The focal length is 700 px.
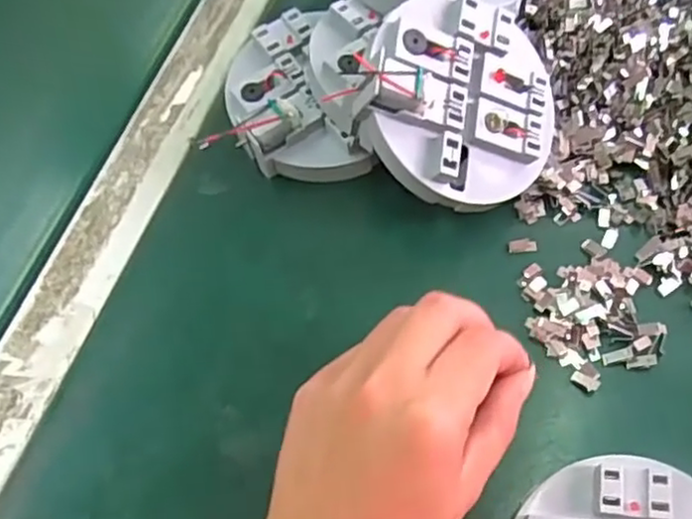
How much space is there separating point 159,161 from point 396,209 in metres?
0.134

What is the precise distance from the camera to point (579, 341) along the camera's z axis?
0.321 meters

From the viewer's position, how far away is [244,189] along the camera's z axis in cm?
38.8

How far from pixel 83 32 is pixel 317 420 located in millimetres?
806

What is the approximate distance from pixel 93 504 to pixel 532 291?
22.9cm

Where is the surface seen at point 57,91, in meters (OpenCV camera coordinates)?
(-0.344, -0.199, 0.929)

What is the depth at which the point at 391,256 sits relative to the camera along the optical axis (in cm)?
35.9

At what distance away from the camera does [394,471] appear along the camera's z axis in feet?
0.781

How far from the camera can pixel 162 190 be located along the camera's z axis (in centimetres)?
39.7

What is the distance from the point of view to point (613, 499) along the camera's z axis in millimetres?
267

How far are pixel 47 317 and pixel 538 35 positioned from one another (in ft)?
1.007

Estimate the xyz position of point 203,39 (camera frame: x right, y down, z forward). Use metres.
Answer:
(-0.081, -0.128, 0.443)

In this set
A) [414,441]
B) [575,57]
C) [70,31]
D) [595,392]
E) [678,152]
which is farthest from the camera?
[70,31]

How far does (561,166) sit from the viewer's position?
1.200 ft

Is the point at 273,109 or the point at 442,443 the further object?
the point at 273,109

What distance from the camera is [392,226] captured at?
0.368m

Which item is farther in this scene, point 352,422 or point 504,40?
point 504,40

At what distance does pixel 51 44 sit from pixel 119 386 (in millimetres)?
685

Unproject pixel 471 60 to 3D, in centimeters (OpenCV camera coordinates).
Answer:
(6.2, -9.5, 34.3)

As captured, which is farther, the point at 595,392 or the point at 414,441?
the point at 595,392

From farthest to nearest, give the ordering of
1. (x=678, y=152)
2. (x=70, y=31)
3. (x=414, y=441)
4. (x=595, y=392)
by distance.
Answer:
1. (x=70, y=31)
2. (x=678, y=152)
3. (x=595, y=392)
4. (x=414, y=441)

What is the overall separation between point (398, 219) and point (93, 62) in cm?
70.6

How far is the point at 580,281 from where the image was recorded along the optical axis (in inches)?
13.20
